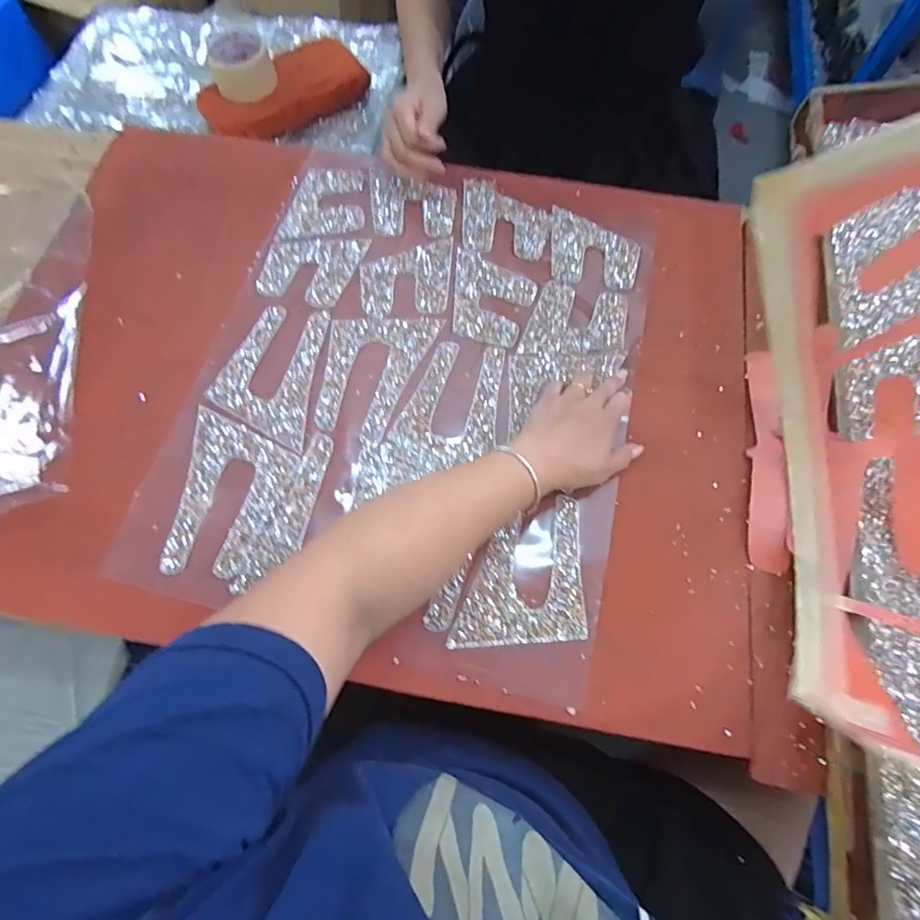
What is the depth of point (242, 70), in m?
0.77
